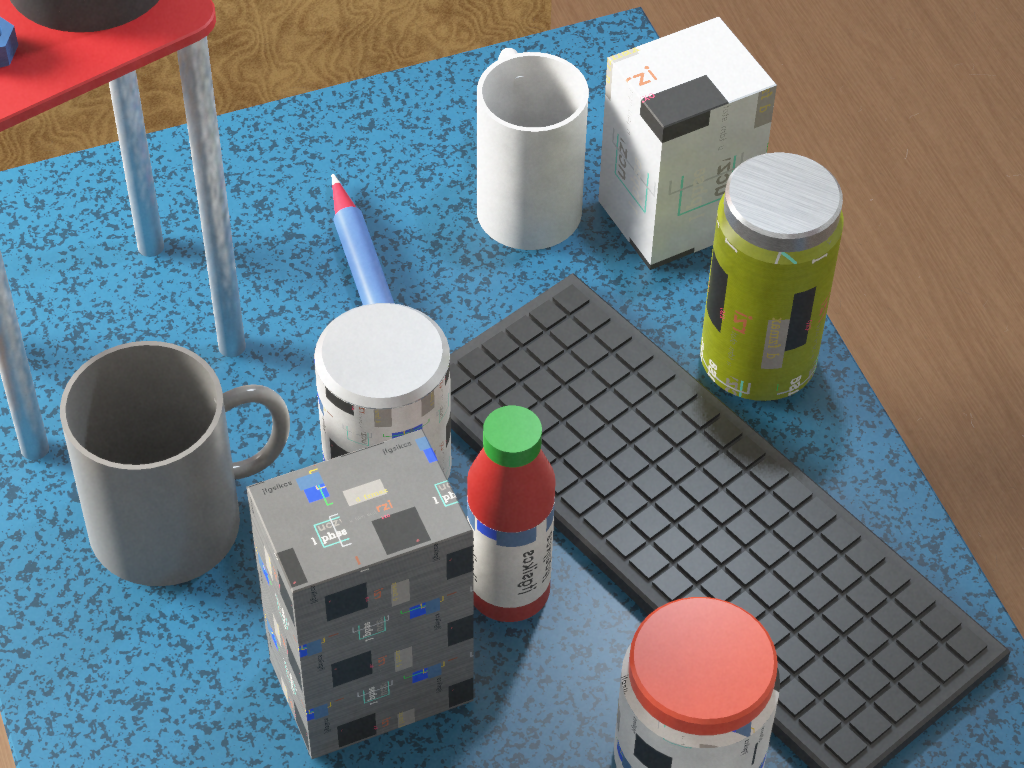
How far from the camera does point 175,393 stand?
4.175 feet

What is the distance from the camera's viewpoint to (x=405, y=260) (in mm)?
1429

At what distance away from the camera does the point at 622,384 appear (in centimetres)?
134.9

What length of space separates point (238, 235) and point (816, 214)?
1.271 ft

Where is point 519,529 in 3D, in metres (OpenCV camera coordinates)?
(0.004, 0.076, 1.195)

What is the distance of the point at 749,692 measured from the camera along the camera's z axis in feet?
3.684

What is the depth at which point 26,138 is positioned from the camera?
1.711 metres

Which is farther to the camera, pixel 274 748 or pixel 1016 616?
pixel 1016 616

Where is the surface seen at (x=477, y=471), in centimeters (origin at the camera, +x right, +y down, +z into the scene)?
(-1.8, 4.6, 118.5)

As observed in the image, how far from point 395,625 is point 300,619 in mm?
60

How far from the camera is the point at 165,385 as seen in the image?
1.268 metres

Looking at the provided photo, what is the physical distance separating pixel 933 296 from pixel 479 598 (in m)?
1.357

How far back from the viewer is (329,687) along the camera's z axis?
1.162 meters

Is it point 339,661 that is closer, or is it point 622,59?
point 339,661

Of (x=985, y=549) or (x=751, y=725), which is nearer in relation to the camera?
(x=751, y=725)

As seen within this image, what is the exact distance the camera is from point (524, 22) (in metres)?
1.813

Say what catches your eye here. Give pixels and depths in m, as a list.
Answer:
- jar (697, 689): 1.123 m
- mug (526, 160): 1.371 m

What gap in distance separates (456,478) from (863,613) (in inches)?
9.74
